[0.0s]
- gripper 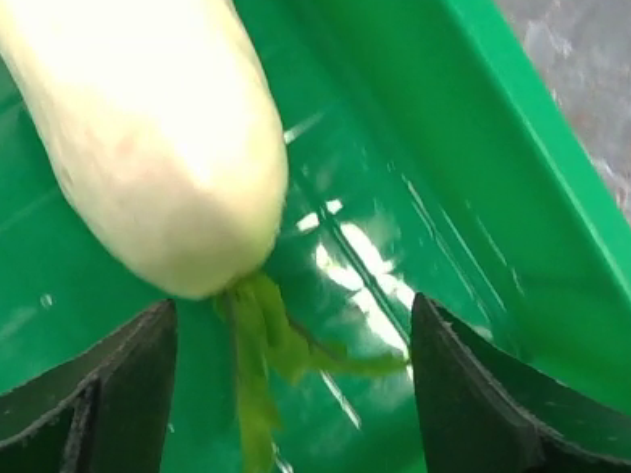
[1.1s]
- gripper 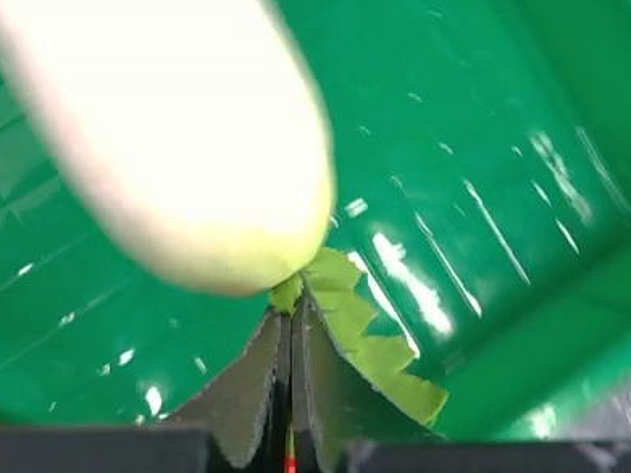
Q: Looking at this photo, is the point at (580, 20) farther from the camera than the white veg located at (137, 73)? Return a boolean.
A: True
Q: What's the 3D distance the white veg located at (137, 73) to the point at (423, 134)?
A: About 166 millimetres
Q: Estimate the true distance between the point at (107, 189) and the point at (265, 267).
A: About 38 millimetres
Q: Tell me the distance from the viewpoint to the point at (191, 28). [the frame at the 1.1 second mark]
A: About 132 millimetres
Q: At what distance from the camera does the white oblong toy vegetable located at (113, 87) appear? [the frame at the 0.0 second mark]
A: About 138 millimetres
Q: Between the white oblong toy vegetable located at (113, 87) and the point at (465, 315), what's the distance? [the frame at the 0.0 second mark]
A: About 129 millimetres
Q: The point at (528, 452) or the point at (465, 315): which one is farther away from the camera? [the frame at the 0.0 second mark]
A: The point at (465, 315)
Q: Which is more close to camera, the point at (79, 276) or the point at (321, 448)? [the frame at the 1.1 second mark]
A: The point at (321, 448)
